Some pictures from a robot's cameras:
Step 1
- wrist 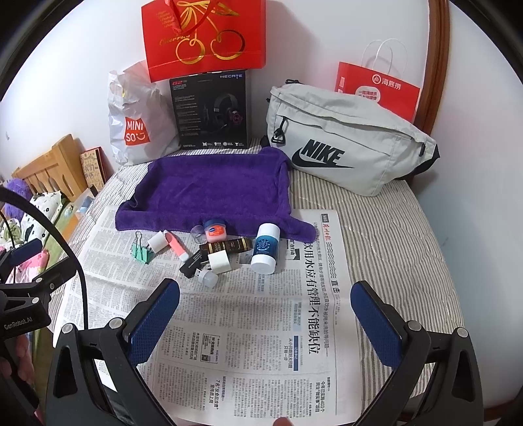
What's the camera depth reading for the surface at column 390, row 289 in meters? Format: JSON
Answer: {"result_m": 0.273}
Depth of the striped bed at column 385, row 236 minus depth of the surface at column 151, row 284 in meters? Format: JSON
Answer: {"result_m": 0.077}
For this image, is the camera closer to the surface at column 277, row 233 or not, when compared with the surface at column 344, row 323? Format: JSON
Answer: {"result": false}
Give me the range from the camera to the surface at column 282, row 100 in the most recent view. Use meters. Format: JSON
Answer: {"result_m": 0.391}
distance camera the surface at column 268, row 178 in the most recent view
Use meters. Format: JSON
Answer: {"result_m": 0.448}
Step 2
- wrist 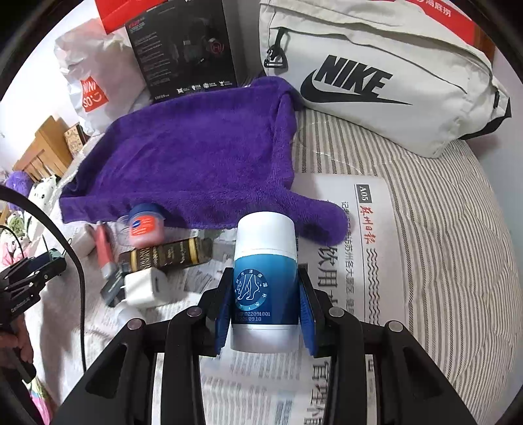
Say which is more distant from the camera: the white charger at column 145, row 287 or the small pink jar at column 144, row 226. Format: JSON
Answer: {"result": "small pink jar"}
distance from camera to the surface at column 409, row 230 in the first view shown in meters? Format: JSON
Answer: {"result_m": 0.361}
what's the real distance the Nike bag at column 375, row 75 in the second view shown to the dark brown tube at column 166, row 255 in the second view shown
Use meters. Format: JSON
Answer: {"result_m": 0.283}
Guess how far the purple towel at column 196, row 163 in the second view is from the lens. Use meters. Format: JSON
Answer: {"result_m": 0.214}
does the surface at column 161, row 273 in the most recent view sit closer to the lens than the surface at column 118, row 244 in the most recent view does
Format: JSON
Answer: {"result": true}
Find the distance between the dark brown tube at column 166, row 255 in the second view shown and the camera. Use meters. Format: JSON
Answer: {"result_m": 0.149}
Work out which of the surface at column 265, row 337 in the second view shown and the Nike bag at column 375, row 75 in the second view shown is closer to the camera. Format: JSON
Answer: {"result": "surface at column 265, row 337 in the second view shown"}
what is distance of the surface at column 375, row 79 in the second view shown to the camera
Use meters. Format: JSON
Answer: {"result_m": 0.161}
